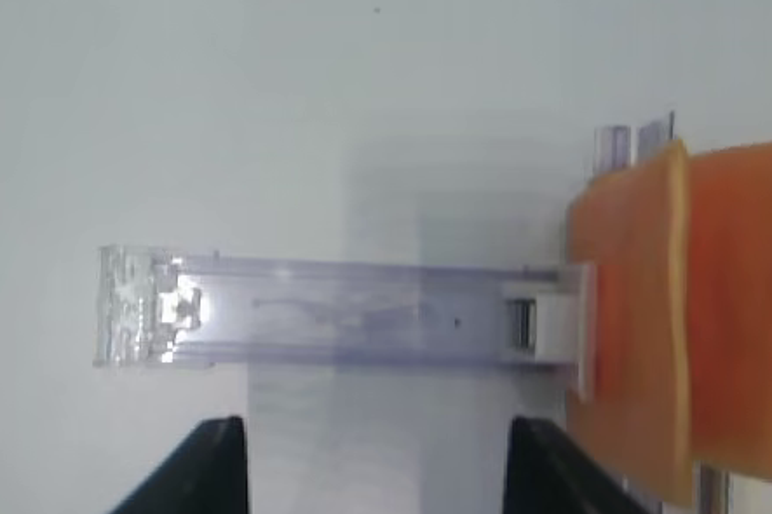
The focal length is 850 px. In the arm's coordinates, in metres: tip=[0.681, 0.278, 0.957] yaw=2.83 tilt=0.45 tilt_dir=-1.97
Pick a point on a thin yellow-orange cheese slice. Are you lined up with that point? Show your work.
Thin yellow-orange cheese slice: at (628, 223)
Spot straight below the gripper: (351, 372)
Offset right in the picture ~ 0.071 m
Offset up in the picture ~ 0.043 m
Picture right, in the arm's axes = (cos(yaw), sin(yaw)) = (cos(2.83), sin(2.83)) = (-0.952, 0.307)
Picture up, in the arm's axes = (-sin(yaw), cos(yaw)) = (-0.307, -0.952)
Move = offset right * picture right + offset up * picture up = 0.071 * (-0.952, 0.307) + 0.043 * (-0.307, -0.952) = (-0.081, -0.019) m
Goal = tip + move = (0.681, 0.278) + (-0.081, -0.019) = (0.600, 0.259) m
Length of the move = sqrt((-0.081)**2 + (-0.019)**2) = 0.083 m
Lined up (within 0.02 m)? 0.083 >= 0.02, so no
